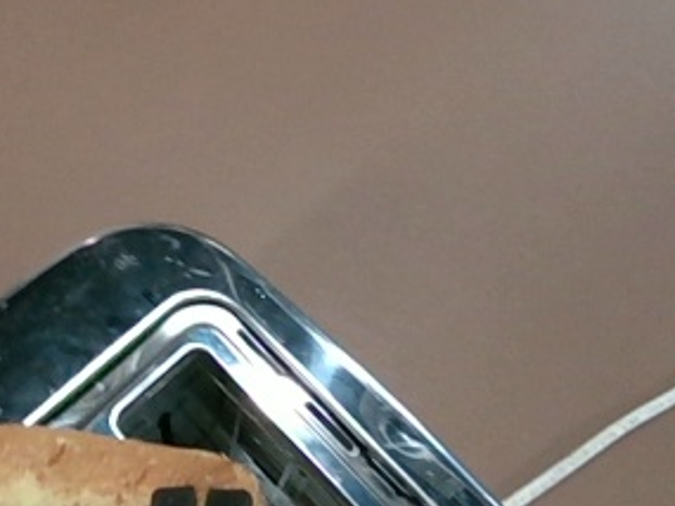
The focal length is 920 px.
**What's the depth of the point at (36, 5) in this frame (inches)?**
Close to 21.1 inches.

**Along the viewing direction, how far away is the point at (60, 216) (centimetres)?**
I'd estimate 48.7 centimetres.

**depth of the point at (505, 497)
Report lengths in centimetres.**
That's 45.6 centimetres.

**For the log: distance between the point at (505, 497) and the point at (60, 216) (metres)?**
0.270 metres

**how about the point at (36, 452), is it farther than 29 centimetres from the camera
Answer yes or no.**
No

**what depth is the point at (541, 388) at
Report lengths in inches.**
Approximately 18.9 inches.

